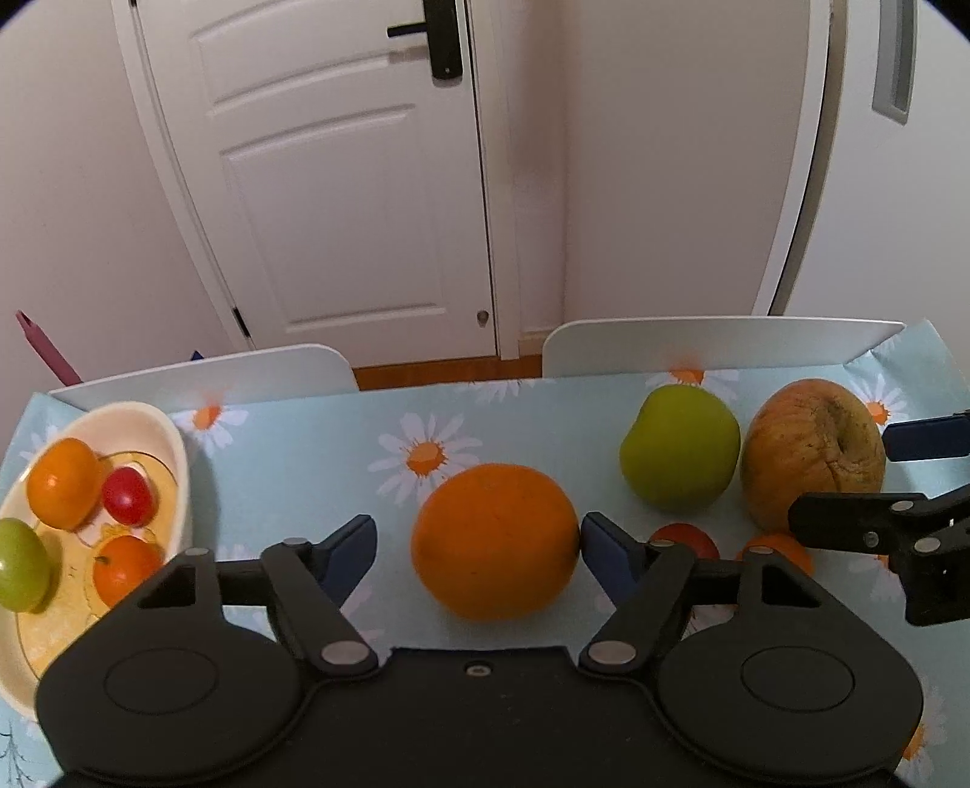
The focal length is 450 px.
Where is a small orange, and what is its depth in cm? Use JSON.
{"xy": [496, 534], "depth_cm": 13.0}
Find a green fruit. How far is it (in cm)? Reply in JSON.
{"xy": [678, 453], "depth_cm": 16.1}
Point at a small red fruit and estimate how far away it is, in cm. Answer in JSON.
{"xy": [126, 496], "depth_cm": 18.2}
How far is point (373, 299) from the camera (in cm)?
120.6
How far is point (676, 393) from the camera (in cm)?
17.1
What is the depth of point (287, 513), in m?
0.203
